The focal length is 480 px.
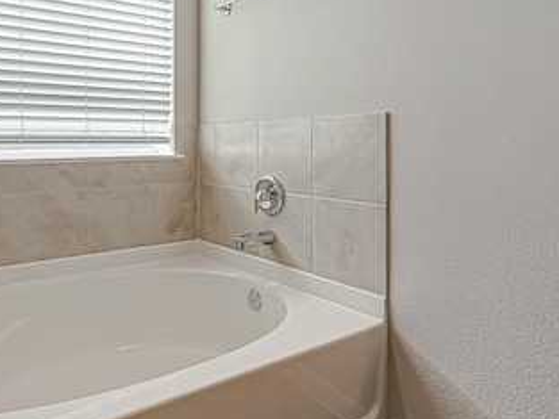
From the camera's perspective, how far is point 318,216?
1834 millimetres

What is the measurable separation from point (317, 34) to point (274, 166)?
535 millimetres

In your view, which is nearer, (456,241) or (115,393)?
(115,393)

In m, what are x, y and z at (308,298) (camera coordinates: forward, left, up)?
(1.84, -0.08, -0.31)

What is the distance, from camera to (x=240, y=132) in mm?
2092

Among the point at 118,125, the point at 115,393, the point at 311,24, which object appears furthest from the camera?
the point at 118,125

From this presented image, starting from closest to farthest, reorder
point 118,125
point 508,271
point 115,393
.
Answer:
point 115,393 → point 508,271 → point 118,125

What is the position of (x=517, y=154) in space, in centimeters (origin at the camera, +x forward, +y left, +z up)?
(134, -58, 15)

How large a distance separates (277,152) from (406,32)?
66 cm

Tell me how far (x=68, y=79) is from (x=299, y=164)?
1.04 metres

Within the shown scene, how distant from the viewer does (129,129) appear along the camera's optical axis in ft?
6.93

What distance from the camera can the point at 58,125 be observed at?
6.15ft

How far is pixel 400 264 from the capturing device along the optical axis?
1.64 meters

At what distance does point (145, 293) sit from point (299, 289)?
2.16ft

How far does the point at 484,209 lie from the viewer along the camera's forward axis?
1.42 meters

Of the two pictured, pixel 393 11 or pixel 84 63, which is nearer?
pixel 393 11

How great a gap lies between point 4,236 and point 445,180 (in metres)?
1.57

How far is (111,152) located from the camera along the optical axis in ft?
6.80

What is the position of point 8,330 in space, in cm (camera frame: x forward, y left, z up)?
(169, 101, -45)

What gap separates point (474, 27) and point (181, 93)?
1.34 metres

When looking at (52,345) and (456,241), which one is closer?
(456,241)

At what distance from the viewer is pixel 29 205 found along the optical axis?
179 cm

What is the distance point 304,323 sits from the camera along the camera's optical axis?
1610 millimetres
